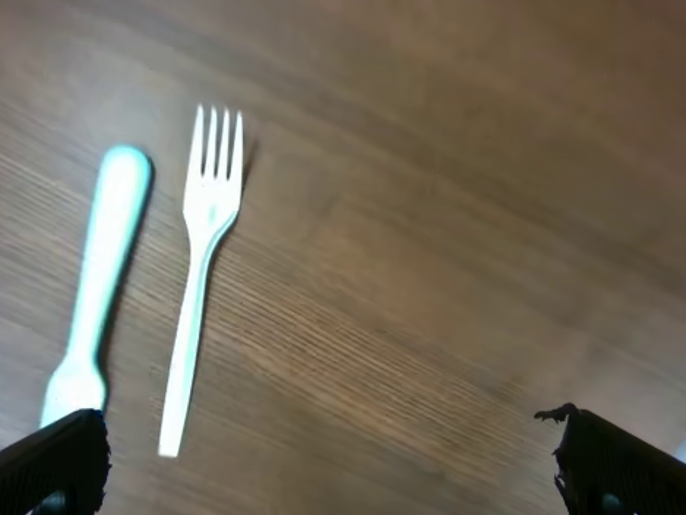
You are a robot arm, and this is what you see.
The separation between the fingertips and the white fork measures 6.8 in.
